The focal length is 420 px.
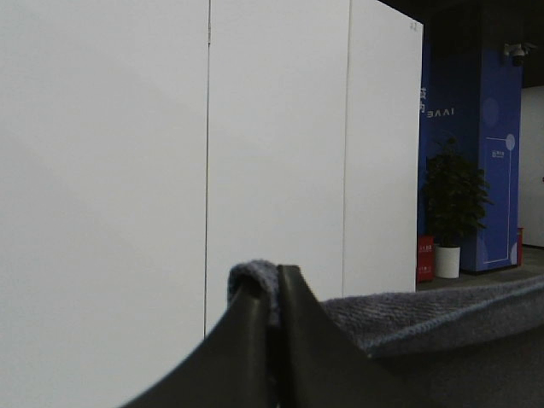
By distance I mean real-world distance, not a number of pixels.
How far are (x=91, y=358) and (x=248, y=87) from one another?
2.194 ft

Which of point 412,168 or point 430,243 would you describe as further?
point 430,243

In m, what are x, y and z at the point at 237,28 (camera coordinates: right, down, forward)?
(-0.081, -0.417, 0.984)

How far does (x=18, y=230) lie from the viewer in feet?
2.392

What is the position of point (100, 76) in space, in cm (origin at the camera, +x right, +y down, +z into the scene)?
(-33.1, -24.6, 80.5)

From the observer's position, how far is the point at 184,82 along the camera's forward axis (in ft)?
2.991

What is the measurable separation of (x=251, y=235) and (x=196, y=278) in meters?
0.169

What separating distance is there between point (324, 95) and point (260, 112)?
231 mm

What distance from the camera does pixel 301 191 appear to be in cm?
112.2

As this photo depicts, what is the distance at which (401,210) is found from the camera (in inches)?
56.01

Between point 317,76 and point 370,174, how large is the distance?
0.354m

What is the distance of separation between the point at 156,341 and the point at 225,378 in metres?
0.898

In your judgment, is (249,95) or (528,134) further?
(528,134)

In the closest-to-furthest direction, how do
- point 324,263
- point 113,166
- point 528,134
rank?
point 113,166, point 324,263, point 528,134

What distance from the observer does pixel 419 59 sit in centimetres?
147.1

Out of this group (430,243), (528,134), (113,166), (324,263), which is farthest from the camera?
(528,134)

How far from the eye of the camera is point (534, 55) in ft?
22.511

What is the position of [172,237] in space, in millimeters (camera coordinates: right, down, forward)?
(-213, 72, 910)

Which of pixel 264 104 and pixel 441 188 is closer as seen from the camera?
pixel 264 104

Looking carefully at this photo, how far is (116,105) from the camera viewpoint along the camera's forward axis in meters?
0.826

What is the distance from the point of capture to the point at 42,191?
75.1cm

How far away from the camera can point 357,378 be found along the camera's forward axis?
0.222ft

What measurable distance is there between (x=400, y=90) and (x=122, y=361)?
1138 mm
